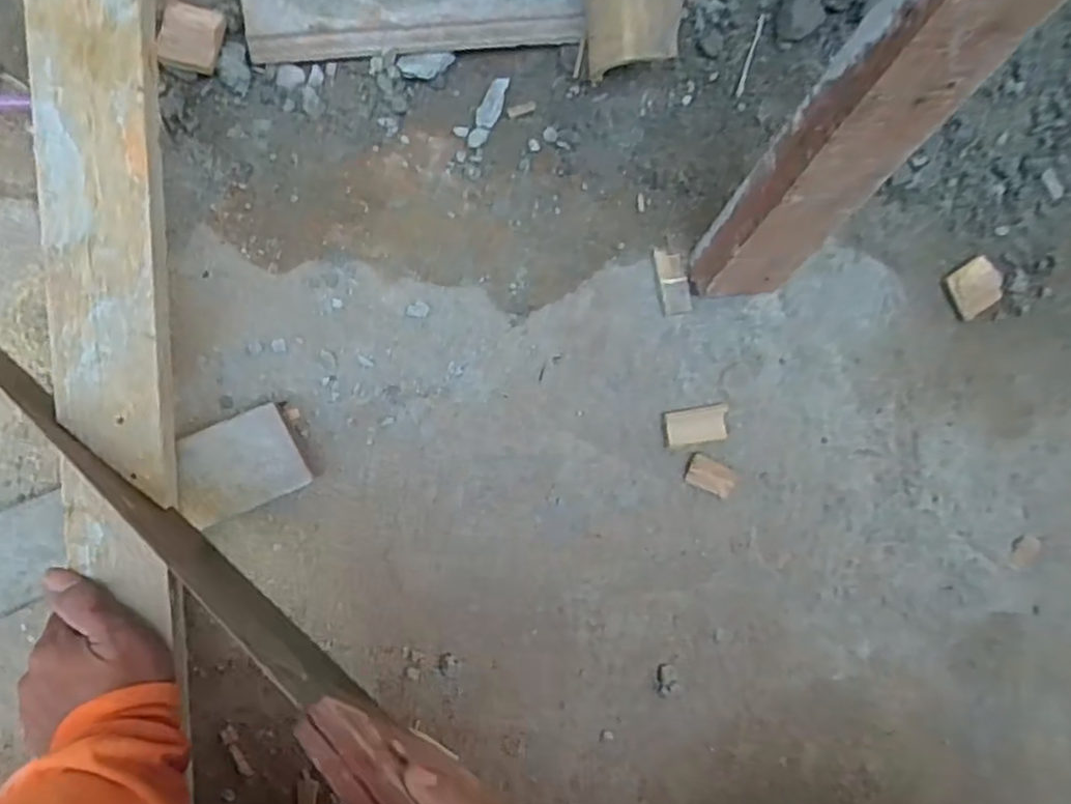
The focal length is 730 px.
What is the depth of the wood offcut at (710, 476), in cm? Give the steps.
Endpoints: (686, 464), (734, 488)
Actual size ≈ 4.0 cm
Size in pixels = √((734 − 686)² + (488 − 464)²) = 54 px
Distance = focal length × actual size / size in pixels = 730 × 4.0 / 54 = 54.1 cm
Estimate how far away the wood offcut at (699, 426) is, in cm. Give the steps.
Endpoints: (664, 432), (726, 421)
Actual size ≈ 4.6 cm
Size in pixels = √((726 − 664)² + (432 − 421)²) = 63 px
Distance = focal length × actual size / size in pixels = 730 × 4.6 / 63 = 53.3 cm
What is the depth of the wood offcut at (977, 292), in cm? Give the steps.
Endpoints: (950, 304), (1000, 271)
Actual size ≈ 4.7 cm
Size in pixels = √((1000 − 950)² + (304 − 271)²) = 60 px
Distance = focal length × actual size / size in pixels = 730 × 4.7 / 60 = 57.2 cm
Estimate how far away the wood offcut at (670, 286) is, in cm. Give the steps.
Endpoints: (665, 249), (679, 315)
Actual size ≈ 4.9 cm
Size in pixels = √((679 − 665)² + (315 − 249)²) = 67 px
Distance = focal length × actual size / size in pixels = 730 × 4.9 / 67 = 53.4 cm
